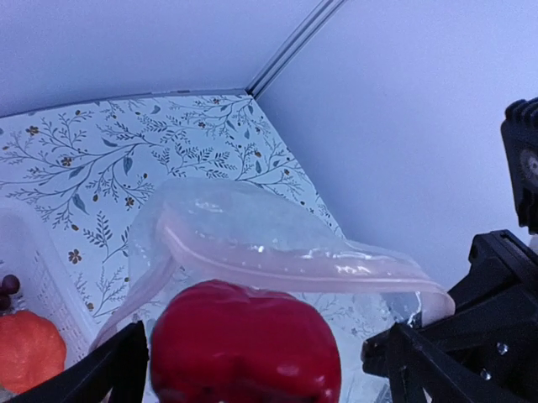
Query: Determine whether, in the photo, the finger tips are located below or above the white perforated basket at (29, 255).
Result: Below.
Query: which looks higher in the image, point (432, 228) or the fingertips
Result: Point (432, 228).
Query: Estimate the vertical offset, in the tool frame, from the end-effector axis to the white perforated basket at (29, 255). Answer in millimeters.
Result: Down by 50 millimeters.
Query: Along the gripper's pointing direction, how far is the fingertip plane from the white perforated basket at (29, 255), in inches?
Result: 3.8 inches.
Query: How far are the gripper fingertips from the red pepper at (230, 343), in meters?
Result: 0.018 meters.
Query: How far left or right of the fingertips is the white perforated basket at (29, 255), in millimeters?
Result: Left by 225 millimeters.
